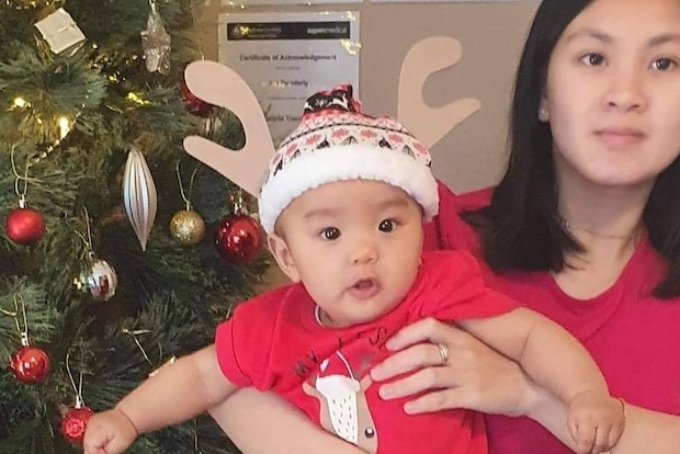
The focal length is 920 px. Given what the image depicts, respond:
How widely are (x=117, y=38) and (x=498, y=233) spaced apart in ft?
2.04

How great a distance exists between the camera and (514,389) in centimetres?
105

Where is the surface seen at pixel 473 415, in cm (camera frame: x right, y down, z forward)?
(16, 23, 111)

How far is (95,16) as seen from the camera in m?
1.34

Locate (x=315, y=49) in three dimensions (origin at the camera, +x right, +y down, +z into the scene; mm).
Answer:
(-50, -357, 1861)

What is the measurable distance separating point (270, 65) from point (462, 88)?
391mm

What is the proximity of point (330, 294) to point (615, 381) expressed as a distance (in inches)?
16.7

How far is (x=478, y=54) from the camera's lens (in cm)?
180

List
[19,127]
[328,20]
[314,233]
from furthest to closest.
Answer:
[328,20], [19,127], [314,233]

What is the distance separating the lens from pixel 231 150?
129cm

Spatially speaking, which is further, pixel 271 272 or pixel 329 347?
pixel 271 272

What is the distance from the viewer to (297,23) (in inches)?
73.2

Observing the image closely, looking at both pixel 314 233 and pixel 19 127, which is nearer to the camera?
pixel 314 233

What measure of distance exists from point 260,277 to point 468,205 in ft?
1.28

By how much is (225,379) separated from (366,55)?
908 millimetres

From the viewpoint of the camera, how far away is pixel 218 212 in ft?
4.75

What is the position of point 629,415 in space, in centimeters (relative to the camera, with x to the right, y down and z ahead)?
(33, 21, 103)

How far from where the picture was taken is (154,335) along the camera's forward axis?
4.63 ft

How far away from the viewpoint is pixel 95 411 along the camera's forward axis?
4.40ft

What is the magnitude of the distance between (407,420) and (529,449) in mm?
243

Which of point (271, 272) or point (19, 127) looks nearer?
point (19, 127)

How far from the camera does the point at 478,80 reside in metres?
1.81

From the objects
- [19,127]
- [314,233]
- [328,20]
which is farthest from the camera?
[328,20]
